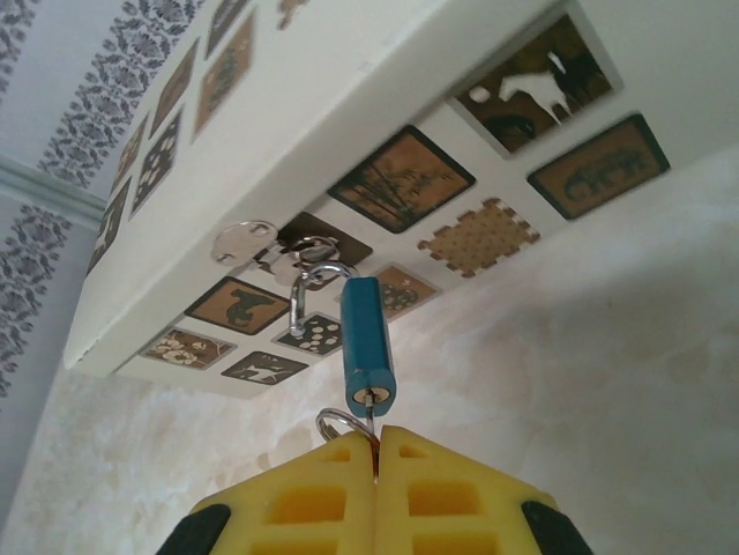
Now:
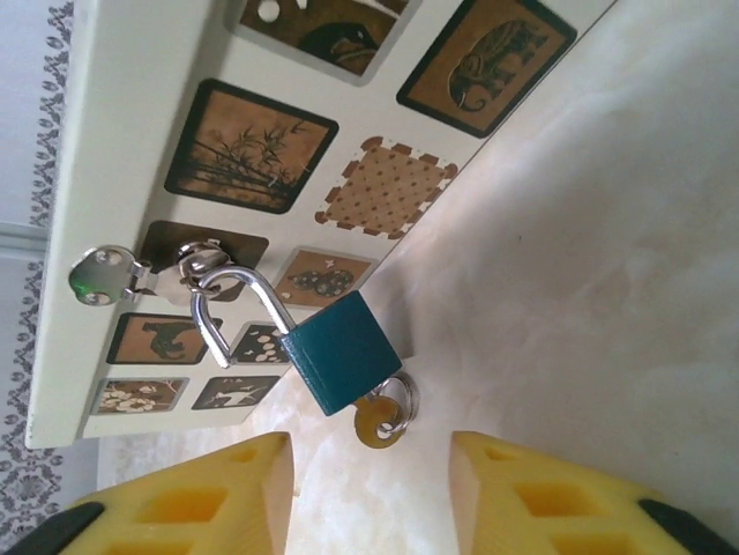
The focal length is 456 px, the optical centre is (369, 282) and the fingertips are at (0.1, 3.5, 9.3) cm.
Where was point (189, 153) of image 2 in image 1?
[361, 170]
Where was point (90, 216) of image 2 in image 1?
[265, 196]
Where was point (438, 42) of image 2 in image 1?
[578, 148]
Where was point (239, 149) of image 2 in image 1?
[397, 178]
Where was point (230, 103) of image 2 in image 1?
[413, 145]
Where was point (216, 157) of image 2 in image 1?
[378, 179]
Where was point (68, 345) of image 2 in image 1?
[177, 290]
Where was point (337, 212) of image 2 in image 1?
[436, 244]
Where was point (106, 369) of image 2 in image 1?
[180, 318]
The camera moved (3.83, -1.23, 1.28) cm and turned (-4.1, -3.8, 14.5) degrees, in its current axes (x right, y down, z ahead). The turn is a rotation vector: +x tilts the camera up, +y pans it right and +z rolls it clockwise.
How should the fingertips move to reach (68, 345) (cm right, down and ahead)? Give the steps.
Match in image 1: (177, 290)
Lens distortion: small
With the camera's turn undone = (177, 290) rotated by (4.1, 3.8, -14.5) degrees = (216, 301)
Shift in x = 216 - 68 = 148 px
Pixels from centre = 216 - 369 = -153 px
Depth = (focal length · move right - pixels from centre · move ahead) / shift = (456 · 3.83 - (-153) · 1.28) / 148 = (1746.48 - (-195.84)) / 148 = 1942.32 / 148 = 13.1 cm
Right of the camera = (x - centre x) · depth / focal length = (68 - 369) · 13.1 / 456 = -8.6 cm
Down from the camera = (y - centre y) · depth / focal length = (345 - 282) · 13.1 / 456 = 1.8 cm
Offset = (right, down, depth) - fingertips = (-8.6, 1.8, 13.1) - (0.1, 3.5, 9.3) = (-8.7, -1.7, 3.8) cm
If I closed now, would that point be between the fingertips? no
